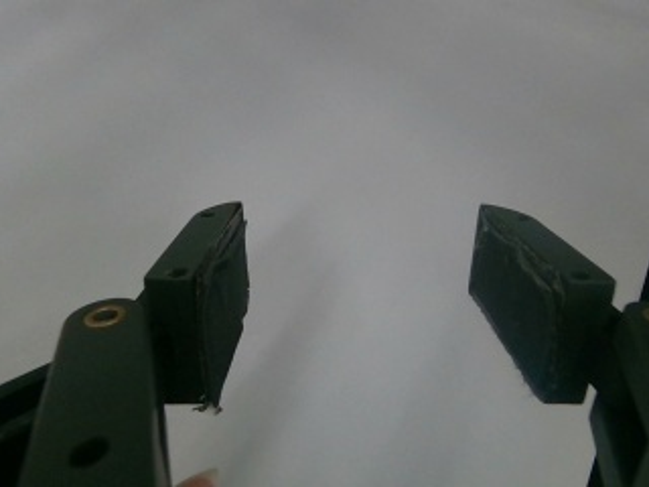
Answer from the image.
does the spot at pixel (568, 100) exceed 20 cm in distance from the camera
Write 1 for yes and 0 for no.
=> 1
From where the camera is, is the spot at pixel (447, 33) the more distant one compared to the spot at pixel (368, 248)? Write 1 for yes and 0 for no.
=> 1
The spot at pixel (568, 100) to the spot at pixel (447, 33), how far (cm)? No need to be exact. Answer in a sentence.
=> The distance is about 8 cm.
